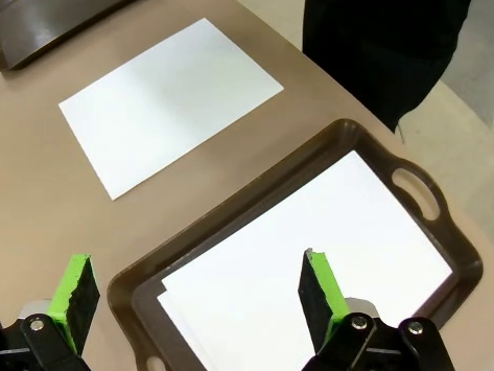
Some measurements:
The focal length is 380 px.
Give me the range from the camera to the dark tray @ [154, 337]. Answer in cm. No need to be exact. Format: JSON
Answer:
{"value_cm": 40}
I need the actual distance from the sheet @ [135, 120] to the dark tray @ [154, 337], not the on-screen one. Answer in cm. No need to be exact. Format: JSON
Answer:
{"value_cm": 31}
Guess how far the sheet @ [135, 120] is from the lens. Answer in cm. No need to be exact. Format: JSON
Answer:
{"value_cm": 56}
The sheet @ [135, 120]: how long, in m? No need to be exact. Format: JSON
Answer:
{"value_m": 0.29}
